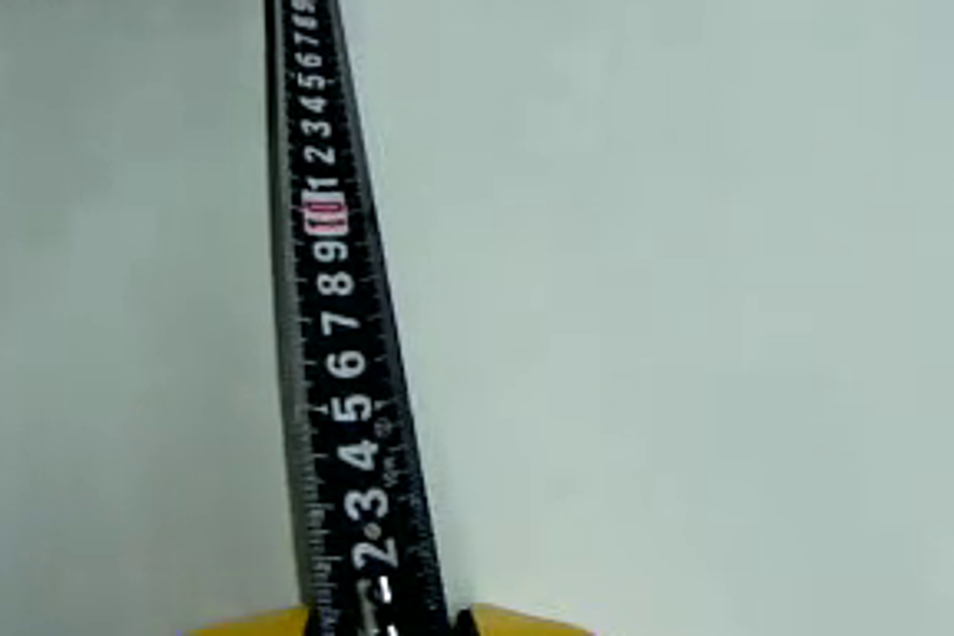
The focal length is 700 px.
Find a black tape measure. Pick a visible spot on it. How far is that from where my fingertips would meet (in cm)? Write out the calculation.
Where the fingertips would meet: pixel (420, 601), depth ≈ 12.5 cm
Black tape measure: pixel (362, 505), depth ≈ 12.6 cm
Ahead = object depth − fingertip depth = 12.6 − 12.5 = 0.1 cm
Right of the fingertips ≈ -1.1 cm
Down from the fingertips ≈ -2.0 cm
Distance = √(ahead² + right² + down²) = √(0.1² + (-1.1)² + (-2.0)²) = 2.3 cm
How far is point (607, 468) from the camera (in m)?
0.144
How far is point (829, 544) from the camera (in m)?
0.132
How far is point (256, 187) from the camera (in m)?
0.185
